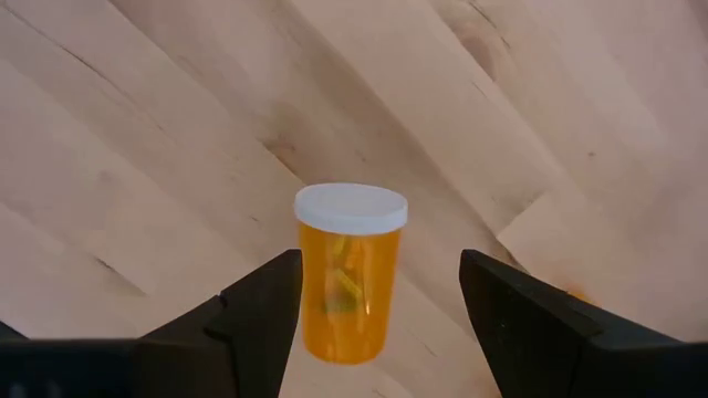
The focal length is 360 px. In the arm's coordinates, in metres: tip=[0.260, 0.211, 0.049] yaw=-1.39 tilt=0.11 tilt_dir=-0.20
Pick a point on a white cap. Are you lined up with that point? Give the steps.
White cap: pixel (360, 200)
Where the gripper would land: (378, 236)
Gap right in the image ≈ -0.006 m
Gap up in the image ≈ 0.008 m
Image right, in the arm's axes = (cos(yaw), sin(yaw)) = (cos(-1.39), sin(-1.39)) = (0.180, -0.984)
Image up, in the arm's axes = (-sin(yaw), cos(yaw)) = (0.984, 0.180)
Move = gap right × image right + gap up × image up = -0.006 × (0.180, -0.984) + 0.008 × (0.984, 0.180) = (0.007, 0.007) m
Target = tip + move = (0.260, 0.211) + (0.007, 0.007) = (0.267, 0.218) m
Length of the move = √(0.007² + 0.007²) = 0.010 m
Lined up (within 0.02 m)? 0.010 < 0.02, so yes
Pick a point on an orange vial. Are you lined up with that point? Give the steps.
Orange vial: pixel (343, 302)
Where the gripper would land: (378, 236)
Gap right in the image ≈ -0.013 m
Gap up in the image ≈ -0.027 m
Image right, in the arm's axes = (cos(yaw), sin(yaw)) = (cos(-1.39), sin(-1.39)) = (0.180, -0.984)
Image up, in the arm's axes = (-sin(yaw), cos(yaw)) = (0.984, 0.180)
Move = gap right × image right + gap up × image up = -0.013 × (0.180, -0.984) + (-0.027) × (0.984, 0.180) = (-0.029, 0.008) m
Target = tip + move = (0.260, 0.211) + (-0.029, 0.008) = (0.231, 0.219) m
Length of the move = √((-0.029)² + 0.008²) = 0.030 m
Lined up (within 0.02 m)? 0.030 ≥ 0.02, so no
